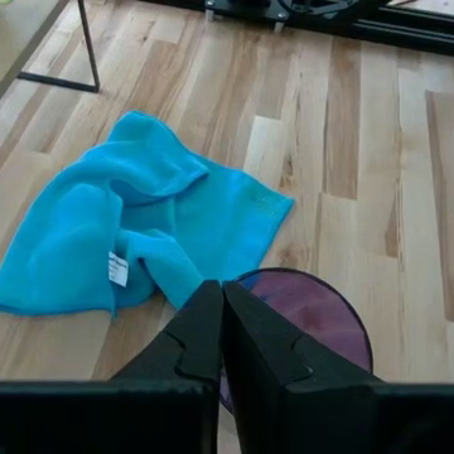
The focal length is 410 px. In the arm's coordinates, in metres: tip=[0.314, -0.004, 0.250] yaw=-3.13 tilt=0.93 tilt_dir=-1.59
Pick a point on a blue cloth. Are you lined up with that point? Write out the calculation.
Blue cloth: at (149, 203)
Spot straight below the gripper: (191, 431)
Offset right in the picture: about -0.044 m
Offset up in the picture: about 0.207 m
Picture right, in the arm's axes = (cos(yaw), sin(yaw)) = (cos(-3.13), sin(-3.13)) = (-1.000, -0.012)
Picture up, in the arm's axes = (-sin(yaw), cos(yaw)) = (0.012, -1.000)
Move = offset right * picture right + offset up * picture up = -0.044 * (-1.000, -0.012) + 0.207 * (0.012, -1.000) = (0.046, -0.206) m
Target = tip + move = (0.314, -0.004) + (0.046, -0.206) = (0.360, -0.210) m
Distance to move = sqrt(0.046^2 + (-0.206)^2) = 0.211 m
Lined up (within 0.02 m)? 0.211 >= 0.02, so no
